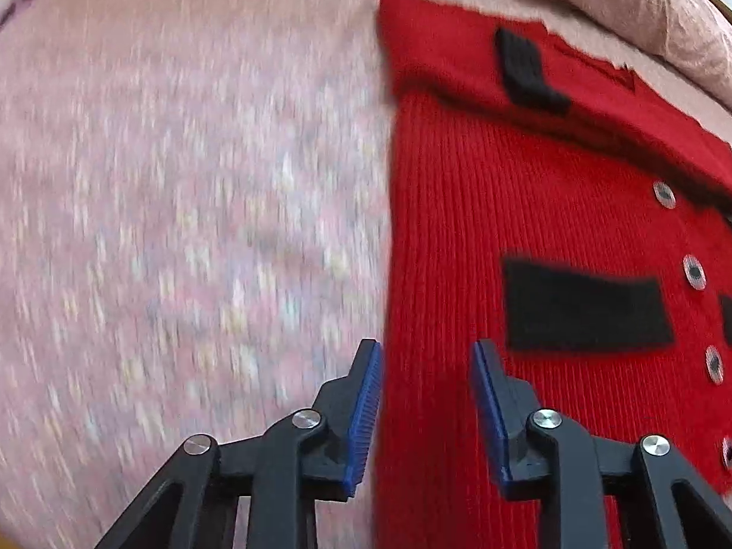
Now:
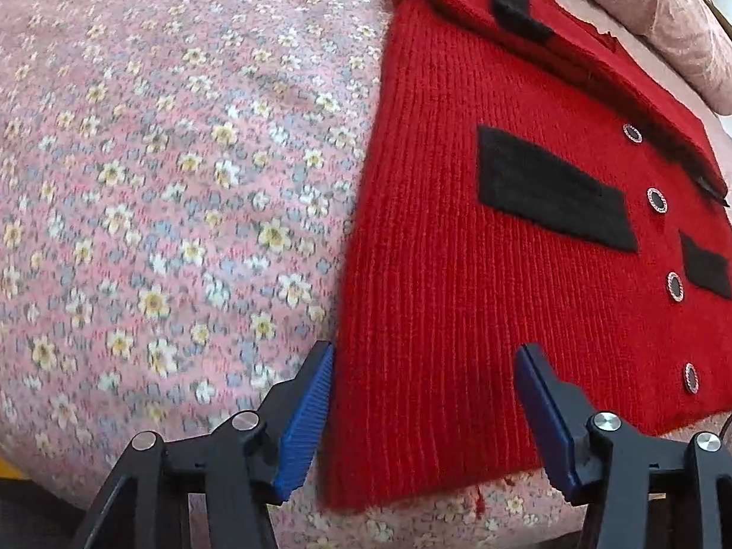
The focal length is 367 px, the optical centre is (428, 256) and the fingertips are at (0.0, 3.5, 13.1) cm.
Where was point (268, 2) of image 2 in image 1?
[255, 126]
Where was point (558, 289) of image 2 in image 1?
[594, 418]
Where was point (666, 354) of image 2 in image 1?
[704, 442]
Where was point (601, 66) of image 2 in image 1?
[628, 129]
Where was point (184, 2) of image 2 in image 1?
[166, 138]
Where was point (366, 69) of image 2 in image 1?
[373, 202]
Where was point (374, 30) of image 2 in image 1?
[376, 141]
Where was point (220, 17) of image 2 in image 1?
[206, 157]
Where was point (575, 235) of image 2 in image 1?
[609, 351]
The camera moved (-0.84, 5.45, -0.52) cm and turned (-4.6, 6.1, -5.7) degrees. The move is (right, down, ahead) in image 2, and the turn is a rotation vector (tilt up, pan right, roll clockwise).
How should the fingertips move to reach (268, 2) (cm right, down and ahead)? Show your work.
Same point in image 1: (255, 126)
Lens distortion: too large to triangulate
Depth by eye ~ 15.8 cm
Right of the camera ~ -9.2 cm
Down from the camera ~ -14.6 cm
From the fingertips = (right, down, depth) - fingertips = (-9.2, -14.6, 15.8) - (0.0, 3.5, 13.1) = (-9.2, -18.1, 2.7) cm
Is that point where the fingertips would close? no
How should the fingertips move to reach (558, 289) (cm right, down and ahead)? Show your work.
Same point in image 1: (594, 418)
Lens distortion: too large to triangulate
Depth by eye ~ 16.4 cm
Right of the camera ~ 6.1 cm
Down from the camera ~ 1.5 cm
From the fingertips = (right, down, depth) - fingertips = (6.1, 1.5, 16.4) - (0.0, 3.5, 13.1) = (6.1, -2.0, 3.3) cm
Is that point where the fingertips would close? no
